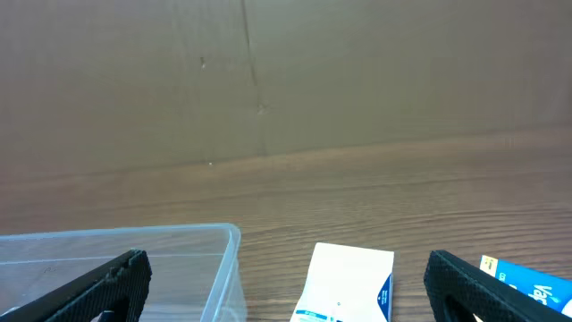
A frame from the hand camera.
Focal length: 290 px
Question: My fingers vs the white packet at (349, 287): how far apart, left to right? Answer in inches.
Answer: Estimate: 2.3 inches right.

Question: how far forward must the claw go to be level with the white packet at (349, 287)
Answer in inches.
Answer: 4.6 inches from the fingertips.

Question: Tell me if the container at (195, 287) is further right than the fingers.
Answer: Nope

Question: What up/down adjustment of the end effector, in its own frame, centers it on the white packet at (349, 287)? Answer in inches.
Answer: Move 5.6 inches down.

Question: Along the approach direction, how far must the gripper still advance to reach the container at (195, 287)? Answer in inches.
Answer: Around 6.2 inches forward.

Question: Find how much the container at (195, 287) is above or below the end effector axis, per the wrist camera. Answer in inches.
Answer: Go 7.4 inches down.

